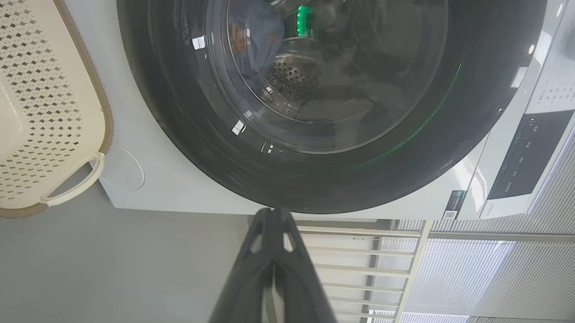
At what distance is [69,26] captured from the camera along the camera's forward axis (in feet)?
1.148

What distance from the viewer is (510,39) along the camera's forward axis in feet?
0.965

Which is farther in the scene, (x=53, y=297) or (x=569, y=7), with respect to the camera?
(x=53, y=297)

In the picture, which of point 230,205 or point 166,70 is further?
point 230,205

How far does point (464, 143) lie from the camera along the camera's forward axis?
35.6 centimetres

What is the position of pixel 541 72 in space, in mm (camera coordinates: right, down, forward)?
(316, -111, 343)

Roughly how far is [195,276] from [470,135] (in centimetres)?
91.4

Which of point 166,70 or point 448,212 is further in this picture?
point 448,212

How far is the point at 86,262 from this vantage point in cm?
50.5

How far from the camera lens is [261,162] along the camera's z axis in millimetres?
413

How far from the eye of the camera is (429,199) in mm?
458

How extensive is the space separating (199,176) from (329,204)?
0.229m

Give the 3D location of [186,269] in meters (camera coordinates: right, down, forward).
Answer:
(-0.329, 0.354, 0.889)

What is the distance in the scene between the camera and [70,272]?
1.539 feet

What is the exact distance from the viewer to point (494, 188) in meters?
0.442

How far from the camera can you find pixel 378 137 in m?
0.390

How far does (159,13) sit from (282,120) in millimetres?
213

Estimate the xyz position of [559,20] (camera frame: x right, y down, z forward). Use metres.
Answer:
(0.311, -0.162, 0.310)

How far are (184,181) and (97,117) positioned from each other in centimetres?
16.9

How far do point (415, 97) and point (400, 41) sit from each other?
74mm

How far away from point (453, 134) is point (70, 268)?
2.129 feet
